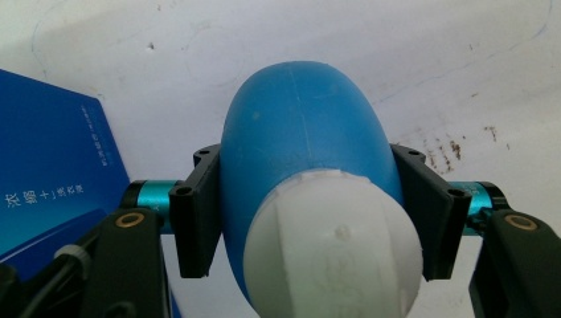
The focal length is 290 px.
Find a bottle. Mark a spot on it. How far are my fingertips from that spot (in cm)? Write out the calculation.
Where the fingertips would meet: at (305, 178), depth ≈ 11.4 cm
Bottle: at (301, 125), depth ≈ 8.5 cm
Ahead = object depth − fingertip depth = 8.5 − 11.4 = -2.9 cm
Right of the fingertips ≈ -0.4 cm
Down from the fingertips ≈ -1.7 cm
Straight-line distance = √(ahead² + right² + down²) = √((-2.9)² + (-0.4)² + (-1.7)²) = 3.4 cm
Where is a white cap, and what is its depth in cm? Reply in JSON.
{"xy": [335, 244], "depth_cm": 5.4}
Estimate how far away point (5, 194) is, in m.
0.128
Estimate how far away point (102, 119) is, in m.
0.230
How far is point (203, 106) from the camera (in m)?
0.238
